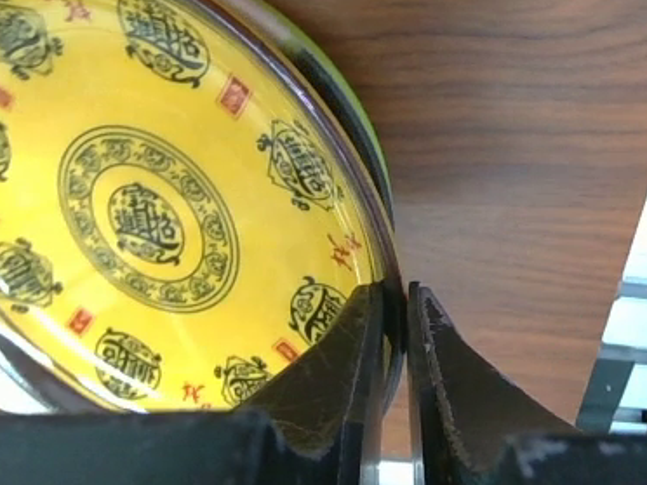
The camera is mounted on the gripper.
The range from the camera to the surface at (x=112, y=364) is 19 cm.
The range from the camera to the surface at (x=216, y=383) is 19 cm.
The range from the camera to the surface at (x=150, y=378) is 19 cm.
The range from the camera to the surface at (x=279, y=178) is 15 cm.
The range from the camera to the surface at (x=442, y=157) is 20 cm.
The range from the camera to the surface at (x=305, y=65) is 15 cm.
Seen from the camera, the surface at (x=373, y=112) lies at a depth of 20 cm.
